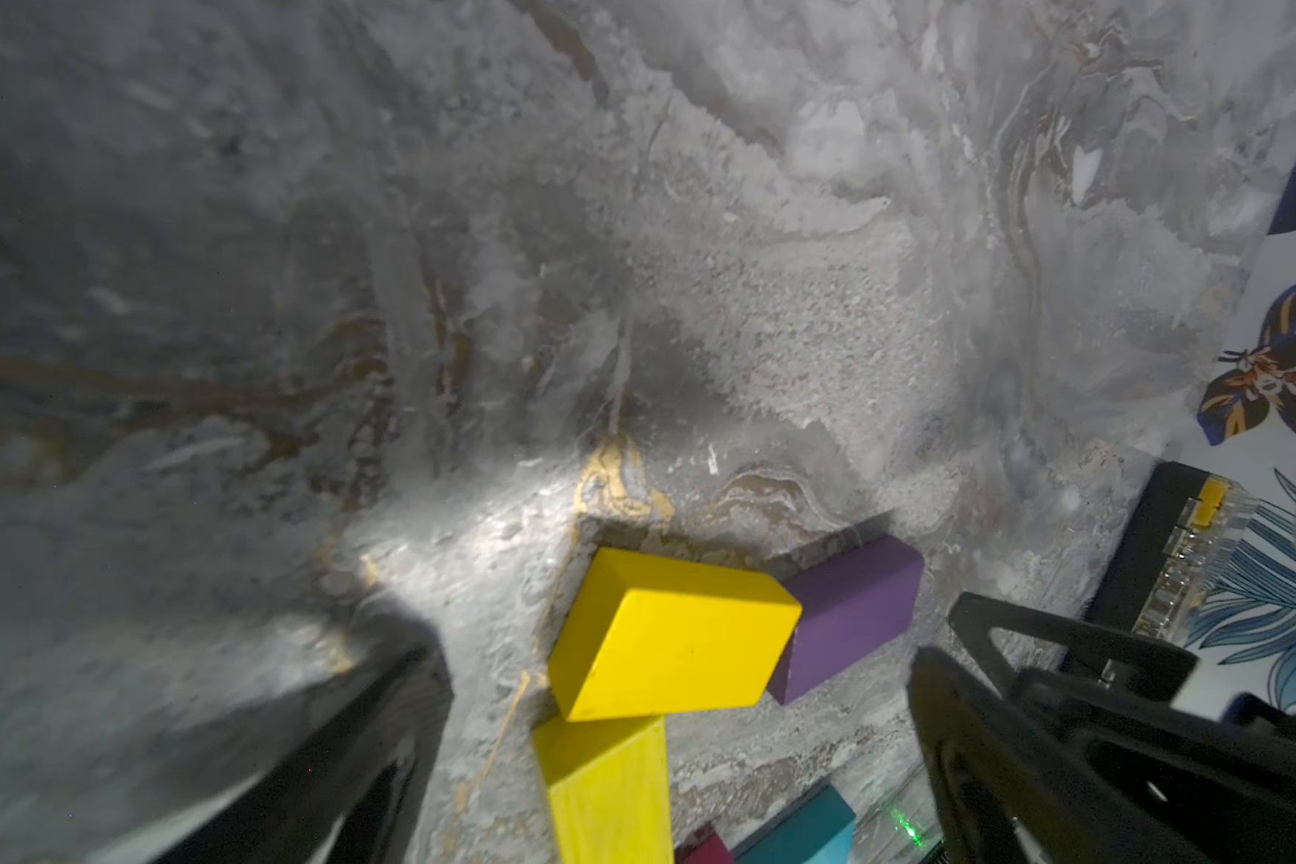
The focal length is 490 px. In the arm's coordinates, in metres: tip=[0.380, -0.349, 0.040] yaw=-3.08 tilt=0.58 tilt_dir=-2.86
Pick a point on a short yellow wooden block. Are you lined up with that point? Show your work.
Short yellow wooden block: pixel (671, 638)
Spot straight below the gripper: (645, 635)
Error right in the image ≈ 0.007 m
Error up in the image ≈ -0.004 m
Image right, in the arm's axes = (cos(yaw), sin(yaw)) = (cos(-3.08), sin(-3.08)) = (-0.998, -0.062)
Image up, in the arm's axes = (-sin(yaw), cos(yaw)) = (0.062, -0.998)
Move = error right * image right + error up * image up = 0.007 * (-0.998, -0.062) + (-0.004) * (0.062, -0.998) = (-0.007, 0.004) m
Target = tip + move = (0.380, -0.349) + (-0.007, 0.004) = (0.373, -0.345) m
Length of the move = sqrt((-0.007)^2 + 0.004^2) = 0.008 m
Lined up (within 0.02 m)? 0.008 < 0.02, so yes
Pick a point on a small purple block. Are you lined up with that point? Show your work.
Small purple block: pixel (852, 616)
Spot straight below the gripper: (645, 635)
Error right in the image ≈ 0.071 m
Error up in the image ≈ -0.029 m, ignoring height (the point only appears above the landing spot because of the viewpoint)
Image right, in the arm's axes = (cos(yaw), sin(yaw)) = (cos(-3.08), sin(-3.08)) = (-0.998, -0.062)
Image up, in the arm's axes = (-sin(yaw), cos(yaw)) = (0.062, -0.998)
Move = error right * image right + error up * image up = 0.071 * (-0.998, -0.062) + (-0.029) * (0.062, -0.998) = (-0.073, 0.025) m
Target = tip + move = (0.380, -0.349) + (-0.073, 0.025) = (0.307, -0.324) m
Length of the move = sqrt((-0.073)^2 + 0.025^2) = 0.077 m
Lined up (within 0.02 m)? 0.077 >= 0.02, so no
